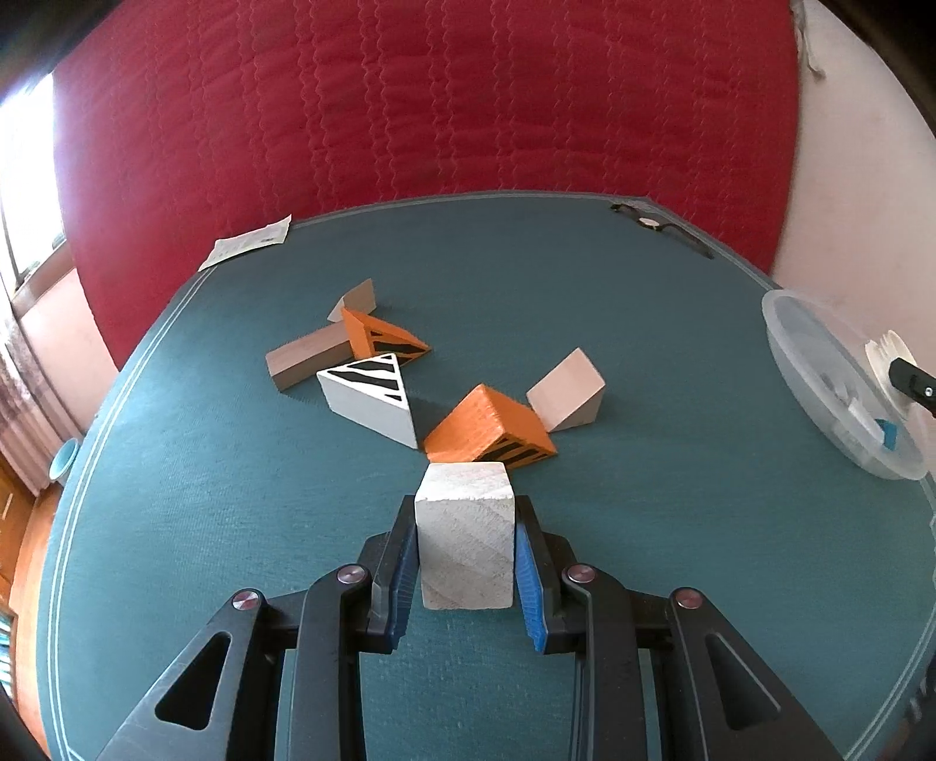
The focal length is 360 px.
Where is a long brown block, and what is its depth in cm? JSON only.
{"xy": [308, 357], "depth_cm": 20.5}
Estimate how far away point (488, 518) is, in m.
0.10
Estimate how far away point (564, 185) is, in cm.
53.0
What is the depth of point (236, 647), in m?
0.05
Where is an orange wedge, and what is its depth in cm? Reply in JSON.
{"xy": [488, 427], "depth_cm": 14.9}
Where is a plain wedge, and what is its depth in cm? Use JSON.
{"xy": [564, 388], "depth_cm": 18.0}
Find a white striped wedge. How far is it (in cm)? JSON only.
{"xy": [371, 397], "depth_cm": 16.0}
